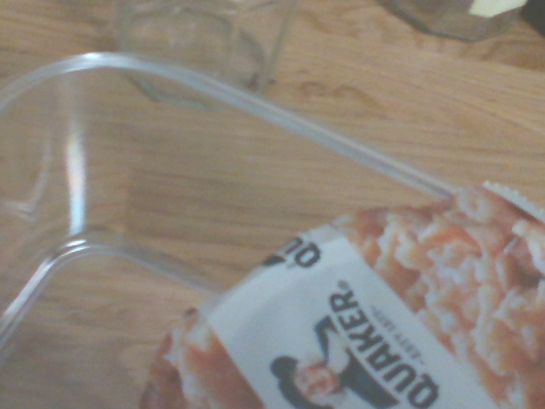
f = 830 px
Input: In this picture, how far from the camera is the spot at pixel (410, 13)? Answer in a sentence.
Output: The depth at the spot at pixel (410, 13) is 0.424 m.
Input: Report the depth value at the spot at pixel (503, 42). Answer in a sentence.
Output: In camera coordinates, the spot at pixel (503, 42) has a depth of 0.434 m.
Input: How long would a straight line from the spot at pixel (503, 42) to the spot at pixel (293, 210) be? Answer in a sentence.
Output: The distance from the spot at pixel (503, 42) to the spot at pixel (293, 210) is 0.179 m.
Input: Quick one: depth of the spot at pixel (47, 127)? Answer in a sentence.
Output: Measured from the camera, the spot at pixel (47, 127) is 0.292 m away.
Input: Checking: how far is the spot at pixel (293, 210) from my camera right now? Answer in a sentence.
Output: The spot at pixel (293, 210) lies at roughly 0.321 m from the camera.
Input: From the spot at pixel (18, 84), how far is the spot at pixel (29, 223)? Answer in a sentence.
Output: As the crow flies, the spot at pixel (18, 84) to the spot at pixel (29, 223) is 0.058 m.
